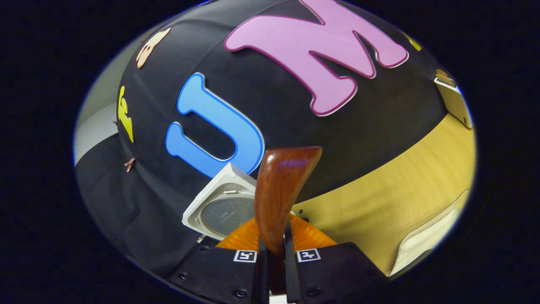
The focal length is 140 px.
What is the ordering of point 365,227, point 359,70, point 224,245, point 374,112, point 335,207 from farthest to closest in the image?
point 335,207
point 365,227
point 374,112
point 359,70
point 224,245

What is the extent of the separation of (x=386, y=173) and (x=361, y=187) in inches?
4.52

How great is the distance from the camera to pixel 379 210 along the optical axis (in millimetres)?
284

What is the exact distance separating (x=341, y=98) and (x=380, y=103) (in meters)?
0.12

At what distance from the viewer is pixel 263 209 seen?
0.258 feet

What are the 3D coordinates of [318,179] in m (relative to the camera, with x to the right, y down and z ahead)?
(0.161, 0.090, 0.435)

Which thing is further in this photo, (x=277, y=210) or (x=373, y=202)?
(x=373, y=202)

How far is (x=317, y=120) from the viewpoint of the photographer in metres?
0.27

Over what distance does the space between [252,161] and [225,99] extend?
0.641 ft

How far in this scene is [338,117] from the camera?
0.857 feet

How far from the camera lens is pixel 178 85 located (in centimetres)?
23.8

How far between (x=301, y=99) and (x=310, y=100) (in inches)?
0.68

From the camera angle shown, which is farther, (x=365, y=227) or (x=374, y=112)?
(x=365, y=227)

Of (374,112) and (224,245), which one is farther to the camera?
(374,112)

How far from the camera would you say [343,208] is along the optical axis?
0.42 metres

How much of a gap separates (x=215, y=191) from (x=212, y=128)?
17.9 centimetres

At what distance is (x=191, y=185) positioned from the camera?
0.44 meters

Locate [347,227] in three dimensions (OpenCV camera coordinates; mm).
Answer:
(248, 262, 334)

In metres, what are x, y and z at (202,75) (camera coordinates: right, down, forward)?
(-0.152, -0.201, 0.220)

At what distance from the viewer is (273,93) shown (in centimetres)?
24.2

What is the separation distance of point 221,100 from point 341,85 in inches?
9.92

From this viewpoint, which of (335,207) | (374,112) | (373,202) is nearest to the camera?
(374,112)

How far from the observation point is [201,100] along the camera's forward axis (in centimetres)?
26.2
